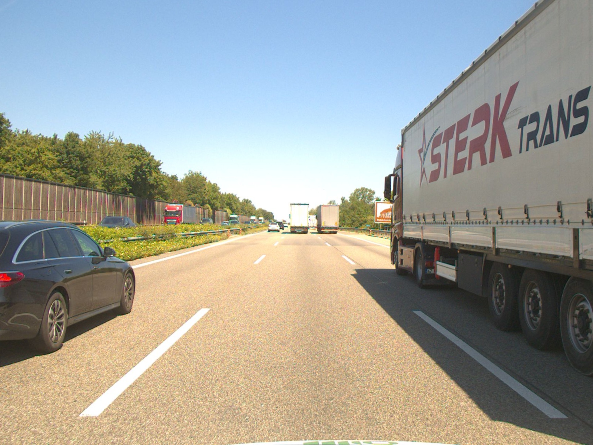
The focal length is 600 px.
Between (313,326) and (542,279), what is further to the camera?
(313,326)

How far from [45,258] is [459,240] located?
7.02 m

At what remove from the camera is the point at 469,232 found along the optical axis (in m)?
9.99

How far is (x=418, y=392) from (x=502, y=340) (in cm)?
280

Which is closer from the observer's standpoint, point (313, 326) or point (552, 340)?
point (552, 340)

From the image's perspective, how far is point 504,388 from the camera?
5622 mm

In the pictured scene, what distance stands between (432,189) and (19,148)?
240 feet

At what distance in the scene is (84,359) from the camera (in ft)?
22.3

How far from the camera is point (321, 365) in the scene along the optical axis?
6471 mm

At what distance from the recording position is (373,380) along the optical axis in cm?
585

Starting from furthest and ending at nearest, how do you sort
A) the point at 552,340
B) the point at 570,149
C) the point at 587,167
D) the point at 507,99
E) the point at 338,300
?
the point at 338,300
the point at 507,99
the point at 552,340
the point at 570,149
the point at 587,167

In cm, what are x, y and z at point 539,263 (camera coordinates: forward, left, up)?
(717, -295, -47)

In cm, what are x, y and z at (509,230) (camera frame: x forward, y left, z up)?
(816, -294, -11)

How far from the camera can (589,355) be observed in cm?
602

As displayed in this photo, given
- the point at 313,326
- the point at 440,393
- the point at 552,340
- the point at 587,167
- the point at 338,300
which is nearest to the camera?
the point at 440,393

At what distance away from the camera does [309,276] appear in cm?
1711

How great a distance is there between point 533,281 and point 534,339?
70cm

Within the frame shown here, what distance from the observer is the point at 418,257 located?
14.8 metres

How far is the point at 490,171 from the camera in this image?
8942 mm

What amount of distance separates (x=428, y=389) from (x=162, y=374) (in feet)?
8.69

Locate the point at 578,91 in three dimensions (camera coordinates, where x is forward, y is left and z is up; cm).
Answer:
(603, -290, 128)

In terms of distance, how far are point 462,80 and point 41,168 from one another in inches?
2691

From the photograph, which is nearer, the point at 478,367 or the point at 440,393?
the point at 440,393
